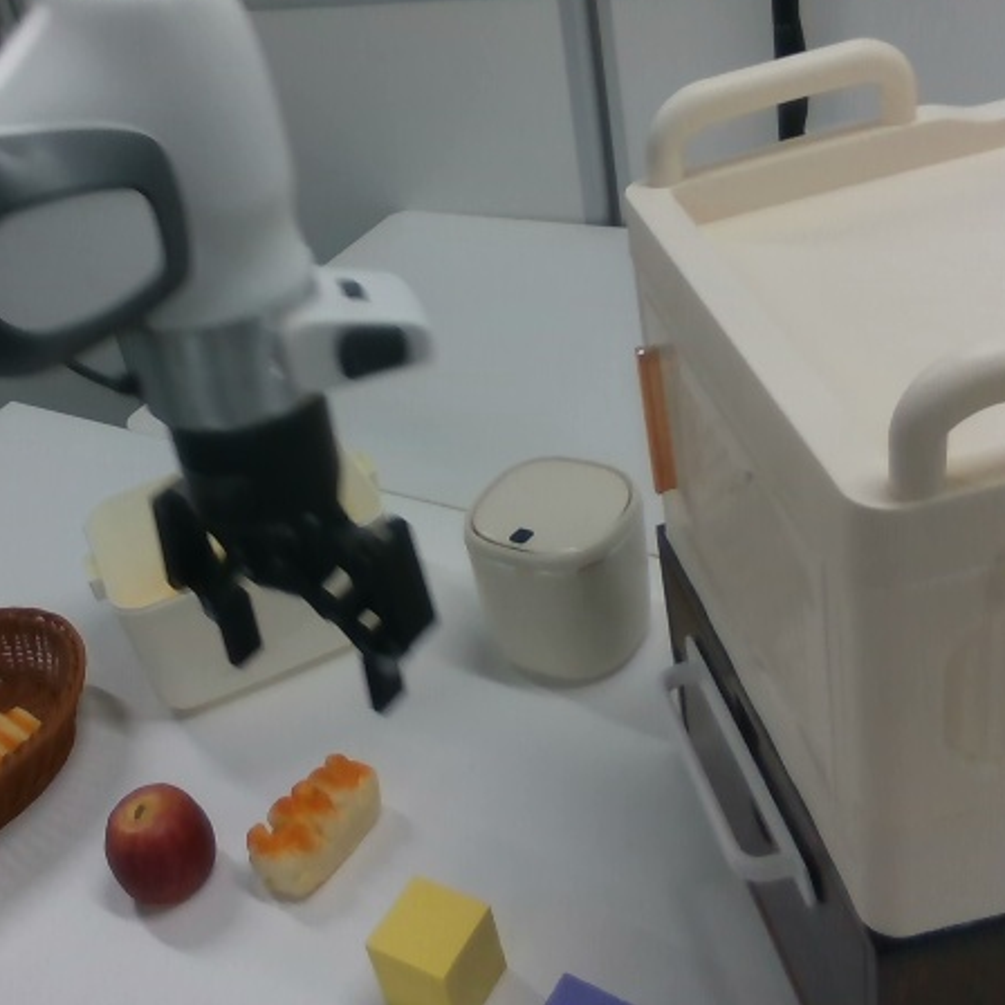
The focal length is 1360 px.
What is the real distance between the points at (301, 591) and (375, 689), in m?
0.062
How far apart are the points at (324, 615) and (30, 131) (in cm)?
26.0
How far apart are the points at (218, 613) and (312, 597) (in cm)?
8.2
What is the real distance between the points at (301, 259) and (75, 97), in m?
0.118
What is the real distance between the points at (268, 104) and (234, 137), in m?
0.024
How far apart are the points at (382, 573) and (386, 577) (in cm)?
0.4
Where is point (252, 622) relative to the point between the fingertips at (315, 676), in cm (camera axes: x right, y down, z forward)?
-3.3, -2.5, 2.1
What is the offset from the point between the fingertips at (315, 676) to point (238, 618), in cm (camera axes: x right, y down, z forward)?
-4.0, -2.8, 1.1
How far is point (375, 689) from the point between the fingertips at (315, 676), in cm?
5.2
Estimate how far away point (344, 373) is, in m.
0.578
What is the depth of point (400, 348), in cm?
57.9
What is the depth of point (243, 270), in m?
0.544
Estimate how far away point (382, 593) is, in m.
0.607
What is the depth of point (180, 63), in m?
0.501
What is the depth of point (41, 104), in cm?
48.7
